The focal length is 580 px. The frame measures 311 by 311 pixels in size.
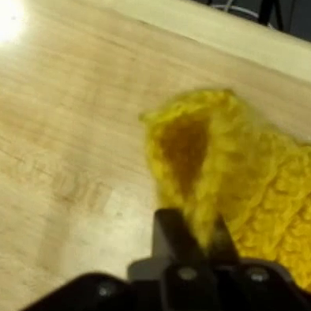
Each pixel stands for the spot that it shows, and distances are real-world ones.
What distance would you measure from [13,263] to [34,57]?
105 millimetres

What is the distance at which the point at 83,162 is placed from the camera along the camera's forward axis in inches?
10.96

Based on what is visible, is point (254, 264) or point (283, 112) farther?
point (283, 112)

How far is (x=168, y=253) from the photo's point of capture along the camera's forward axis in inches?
5.82

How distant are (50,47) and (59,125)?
1.68 inches

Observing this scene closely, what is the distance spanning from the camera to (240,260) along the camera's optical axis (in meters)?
0.14

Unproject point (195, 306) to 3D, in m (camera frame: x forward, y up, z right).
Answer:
(0.113, -0.030, 0.008)

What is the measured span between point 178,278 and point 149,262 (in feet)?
0.09

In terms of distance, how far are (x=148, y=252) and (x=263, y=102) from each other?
0.09m

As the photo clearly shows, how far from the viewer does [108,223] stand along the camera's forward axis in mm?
270

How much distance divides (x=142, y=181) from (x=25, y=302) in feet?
0.26

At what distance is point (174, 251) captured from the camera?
145mm

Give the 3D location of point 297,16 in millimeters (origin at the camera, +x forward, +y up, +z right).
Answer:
(497, 113, 114)

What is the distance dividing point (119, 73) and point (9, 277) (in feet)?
0.37

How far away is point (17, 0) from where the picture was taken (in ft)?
0.99

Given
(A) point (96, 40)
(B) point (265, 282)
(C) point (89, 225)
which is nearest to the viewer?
(B) point (265, 282)

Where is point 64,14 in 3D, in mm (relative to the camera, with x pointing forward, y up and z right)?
(299, 72, -47)

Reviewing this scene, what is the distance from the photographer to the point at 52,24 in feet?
0.98

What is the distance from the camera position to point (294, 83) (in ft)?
0.92

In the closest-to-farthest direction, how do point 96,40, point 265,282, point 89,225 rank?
point 265,282 < point 89,225 < point 96,40

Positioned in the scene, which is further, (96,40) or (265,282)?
(96,40)

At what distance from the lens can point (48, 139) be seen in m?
0.28
